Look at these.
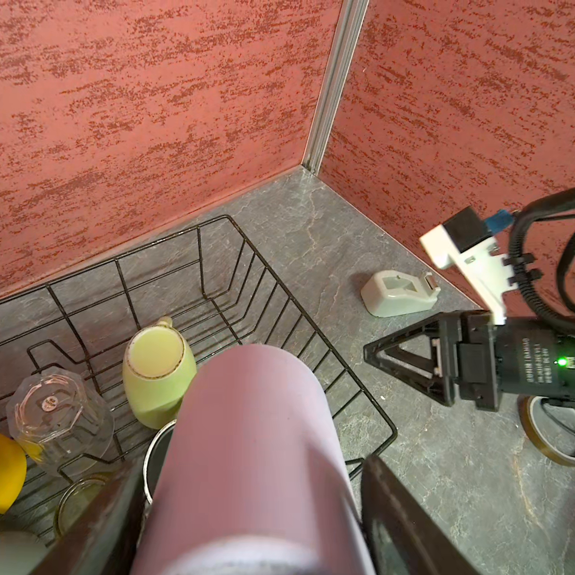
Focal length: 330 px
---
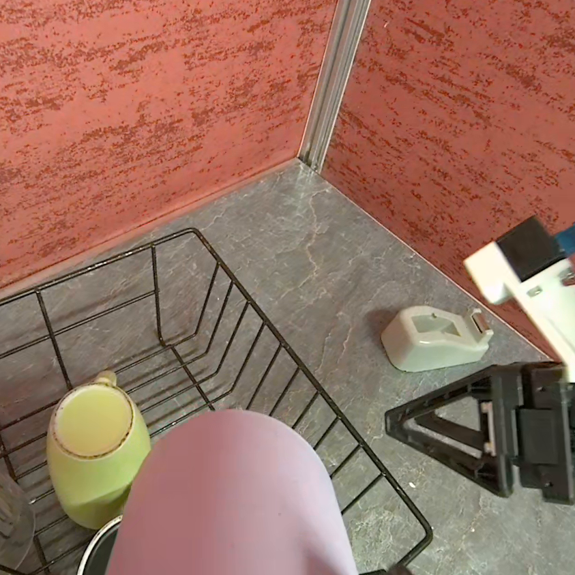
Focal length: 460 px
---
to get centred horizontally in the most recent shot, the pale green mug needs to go right.
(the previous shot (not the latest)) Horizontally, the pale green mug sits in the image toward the left.
